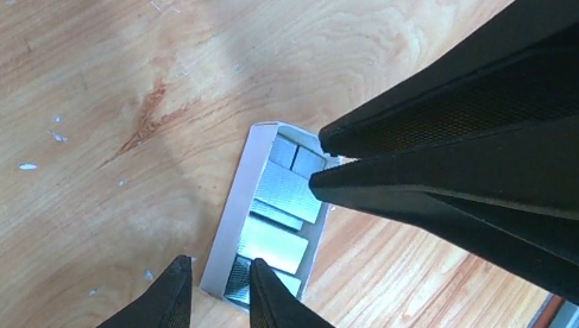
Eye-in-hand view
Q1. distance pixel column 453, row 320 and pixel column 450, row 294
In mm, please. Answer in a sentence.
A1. Pixel column 453, row 320 and pixel column 450, row 294 sit about 13 mm from each other.

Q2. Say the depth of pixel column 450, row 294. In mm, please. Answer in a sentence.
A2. The camera sees pixel column 450, row 294 at a depth of 237 mm.

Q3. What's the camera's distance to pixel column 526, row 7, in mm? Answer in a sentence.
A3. The photo places pixel column 526, row 7 at a depth of 96 mm.

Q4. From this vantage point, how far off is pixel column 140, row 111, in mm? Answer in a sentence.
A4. From where the picture was taken, pixel column 140, row 111 is about 141 mm away.

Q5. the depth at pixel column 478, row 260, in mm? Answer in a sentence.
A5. Pixel column 478, row 260 appears at a camera distance of 251 mm.

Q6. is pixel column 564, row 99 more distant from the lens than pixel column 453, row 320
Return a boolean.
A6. false

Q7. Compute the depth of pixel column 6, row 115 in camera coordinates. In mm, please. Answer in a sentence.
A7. In this image, the depth of pixel column 6, row 115 is roughly 118 mm.

